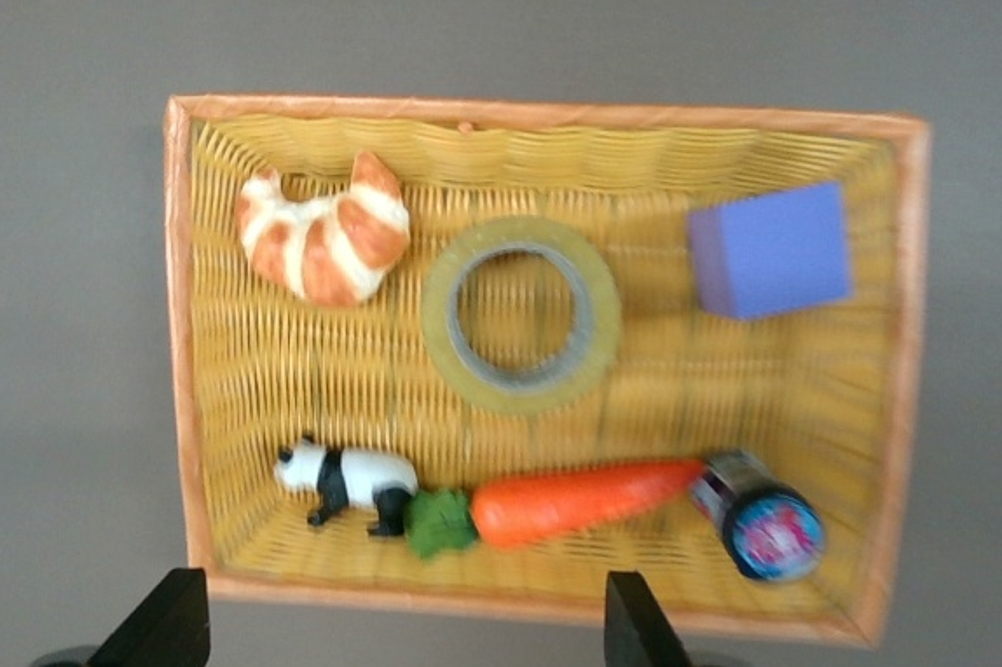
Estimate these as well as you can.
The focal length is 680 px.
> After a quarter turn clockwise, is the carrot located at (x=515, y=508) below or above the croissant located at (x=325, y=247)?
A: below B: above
A: below
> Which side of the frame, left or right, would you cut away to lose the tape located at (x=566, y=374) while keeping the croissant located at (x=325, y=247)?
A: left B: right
B: right
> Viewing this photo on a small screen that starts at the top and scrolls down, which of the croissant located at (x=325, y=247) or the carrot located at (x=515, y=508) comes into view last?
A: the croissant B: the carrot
B: the carrot
